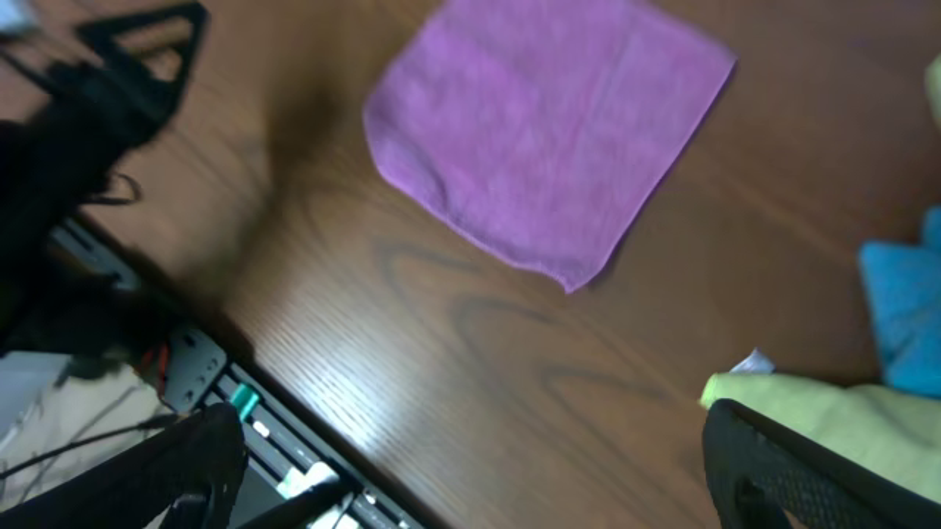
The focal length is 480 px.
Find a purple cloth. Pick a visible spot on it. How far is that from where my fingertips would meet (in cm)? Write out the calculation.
Where the fingertips would meet: pixel (465, 437), depth ≈ 9.5 cm
Purple cloth: pixel (537, 105), depth ≈ 48.2 cm
Forward = object depth - fingertip depth = 48.2 - 9.5 = 38.7 cm
Right of the fingertips ≈ 7.2 cm
Down from the fingertips ≈ -19.4 cm
Straight-line distance = √(forward² + right² + down²) = √(38.7² + 7.2² + (-19.4)²) = 43.9 cm
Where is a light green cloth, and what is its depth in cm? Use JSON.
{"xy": [874, 423], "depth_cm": 34.3}
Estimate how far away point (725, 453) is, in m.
0.087
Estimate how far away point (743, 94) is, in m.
0.456
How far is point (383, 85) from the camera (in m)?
0.514
